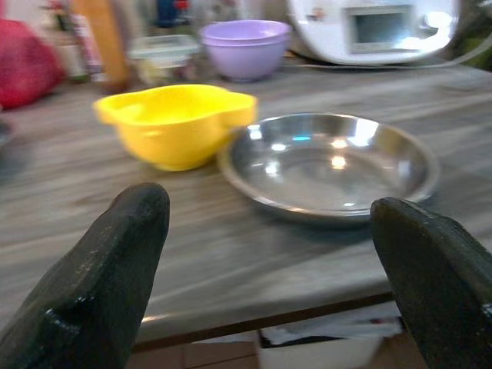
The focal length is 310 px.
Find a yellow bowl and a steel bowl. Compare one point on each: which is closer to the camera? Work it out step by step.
Yellow bowl: pixel (173, 127), depth ~ 23.9 cm
Steel bowl: pixel (315, 168), depth ~ 27.4 cm
Compare the depths: 23.9 < 27.4
Closer: yellow bowl
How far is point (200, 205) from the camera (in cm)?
24.2
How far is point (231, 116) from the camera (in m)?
0.26
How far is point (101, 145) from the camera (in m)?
0.34
